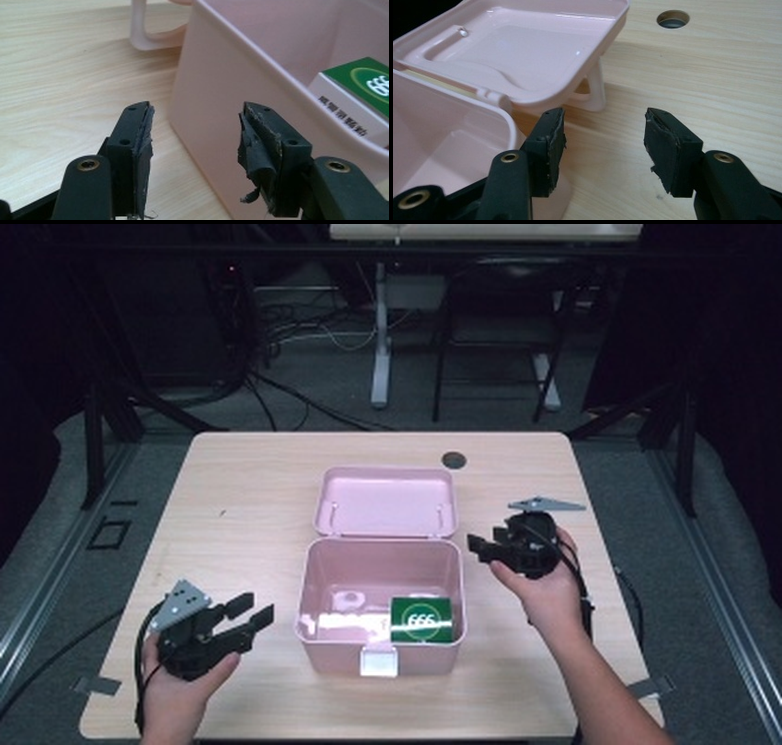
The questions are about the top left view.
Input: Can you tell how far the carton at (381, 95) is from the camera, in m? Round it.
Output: approx. 0.23 m
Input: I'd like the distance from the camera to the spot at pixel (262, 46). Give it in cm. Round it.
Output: approx. 27 cm
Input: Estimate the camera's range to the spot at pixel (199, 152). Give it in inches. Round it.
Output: approx. 9 in
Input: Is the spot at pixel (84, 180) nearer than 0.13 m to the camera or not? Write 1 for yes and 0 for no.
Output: 1
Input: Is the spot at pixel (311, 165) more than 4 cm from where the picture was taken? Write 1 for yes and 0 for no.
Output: 1
